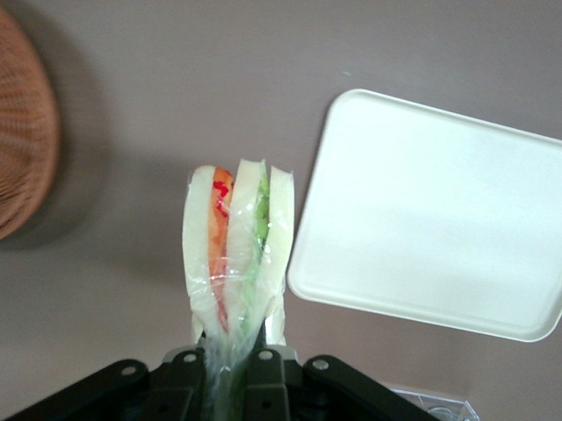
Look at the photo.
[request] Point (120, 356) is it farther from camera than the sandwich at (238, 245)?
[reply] yes
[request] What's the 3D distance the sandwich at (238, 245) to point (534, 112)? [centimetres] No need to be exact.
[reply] 43 cm
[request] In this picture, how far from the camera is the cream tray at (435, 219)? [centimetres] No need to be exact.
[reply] 42 cm
